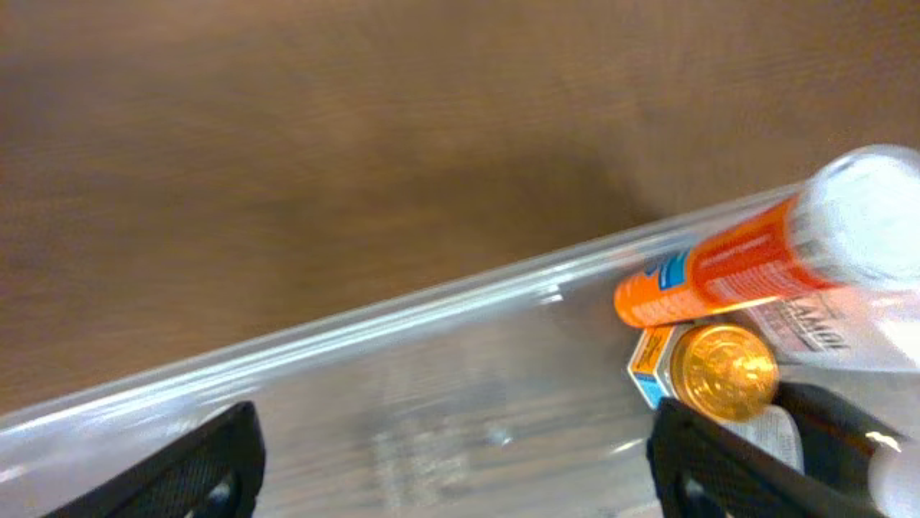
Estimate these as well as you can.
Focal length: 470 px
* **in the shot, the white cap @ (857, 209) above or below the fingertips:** above
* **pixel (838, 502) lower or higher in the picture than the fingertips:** lower
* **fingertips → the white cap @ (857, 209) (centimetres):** 11.6
